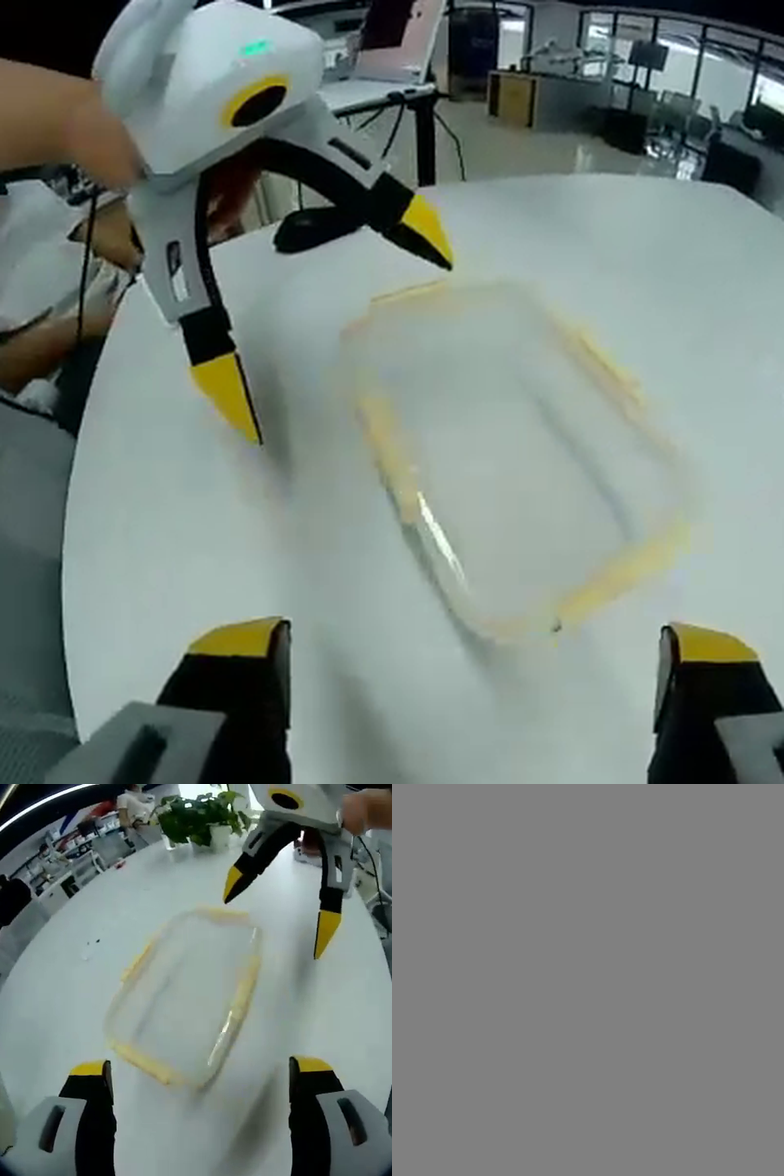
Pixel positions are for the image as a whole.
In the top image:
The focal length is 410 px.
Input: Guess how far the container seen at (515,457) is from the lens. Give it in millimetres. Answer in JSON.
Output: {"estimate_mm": 227}
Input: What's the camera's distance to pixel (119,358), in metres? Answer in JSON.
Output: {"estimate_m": 0.362}
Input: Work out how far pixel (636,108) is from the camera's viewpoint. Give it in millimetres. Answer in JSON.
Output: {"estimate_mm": 3139}
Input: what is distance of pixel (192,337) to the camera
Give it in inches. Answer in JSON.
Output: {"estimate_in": 6.6}
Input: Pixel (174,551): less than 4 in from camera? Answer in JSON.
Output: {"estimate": false}
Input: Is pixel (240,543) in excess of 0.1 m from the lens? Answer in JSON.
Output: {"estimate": true}
